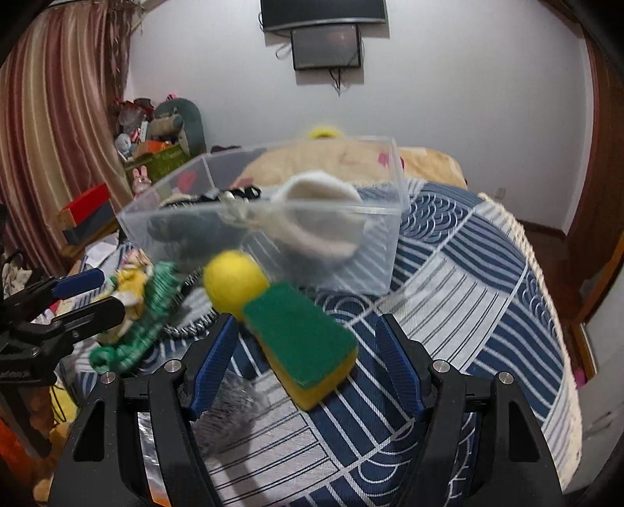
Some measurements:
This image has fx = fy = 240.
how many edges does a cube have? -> 12 edges
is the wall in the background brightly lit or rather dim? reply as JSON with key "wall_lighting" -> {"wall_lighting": "rather dim"}
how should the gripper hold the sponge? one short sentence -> Close gently on its opposite sides, since it's soft and will compress.
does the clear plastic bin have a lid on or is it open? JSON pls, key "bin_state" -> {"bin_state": "open"}
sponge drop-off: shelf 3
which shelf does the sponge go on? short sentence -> The sponge goes on shelf 3.
How much distance separates the camera from the ball @ (233, 281)? Tell me briefly. -> I'd say 13.7 cm.
I want to know how far the green-and-yellow sponge @ (304, 343) is from the camera. Tell me briefly. -> Roughly 10.9 cm.
